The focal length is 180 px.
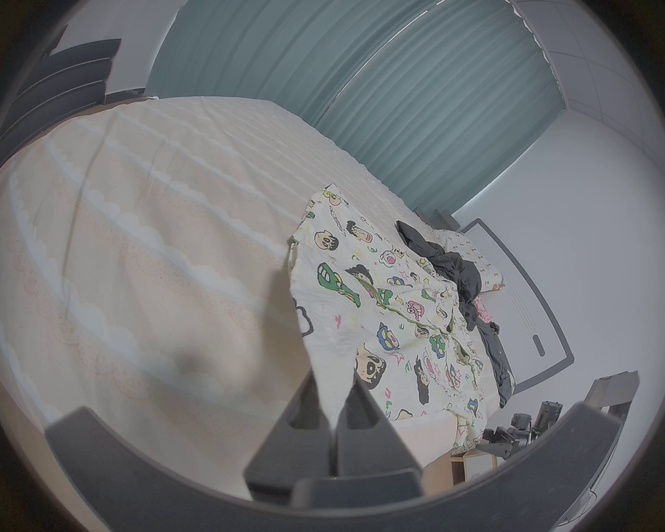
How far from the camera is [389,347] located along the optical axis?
0.631 feet

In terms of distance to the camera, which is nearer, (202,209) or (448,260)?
(202,209)

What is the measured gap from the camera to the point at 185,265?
0.12m

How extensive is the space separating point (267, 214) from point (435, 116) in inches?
67.80

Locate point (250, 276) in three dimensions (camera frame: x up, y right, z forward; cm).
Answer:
(-1.0, -7.4, 15.6)

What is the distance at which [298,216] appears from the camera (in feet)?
0.88

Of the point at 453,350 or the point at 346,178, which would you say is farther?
the point at 346,178

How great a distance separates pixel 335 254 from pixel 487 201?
84.01 inches

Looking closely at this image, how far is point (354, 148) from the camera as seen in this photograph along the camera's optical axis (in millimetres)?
1324

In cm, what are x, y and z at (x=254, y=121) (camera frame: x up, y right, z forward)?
(44.4, -23.8, 43.2)

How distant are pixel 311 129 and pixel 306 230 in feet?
3.31

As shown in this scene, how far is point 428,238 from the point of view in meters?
1.02

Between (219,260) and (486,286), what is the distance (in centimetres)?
154.7

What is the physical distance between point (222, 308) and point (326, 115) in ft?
5.13

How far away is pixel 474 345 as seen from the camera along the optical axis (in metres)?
0.51

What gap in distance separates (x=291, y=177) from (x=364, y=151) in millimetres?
1326

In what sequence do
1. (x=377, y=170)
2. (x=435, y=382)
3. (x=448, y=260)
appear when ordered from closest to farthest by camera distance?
(x=435, y=382)
(x=448, y=260)
(x=377, y=170)

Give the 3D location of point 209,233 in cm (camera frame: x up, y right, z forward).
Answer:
(3.1, -11.8, 15.2)

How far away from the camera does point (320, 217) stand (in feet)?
0.94

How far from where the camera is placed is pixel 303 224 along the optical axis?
9.64 inches

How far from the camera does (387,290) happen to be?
287 millimetres

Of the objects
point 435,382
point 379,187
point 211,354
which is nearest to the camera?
point 211,354
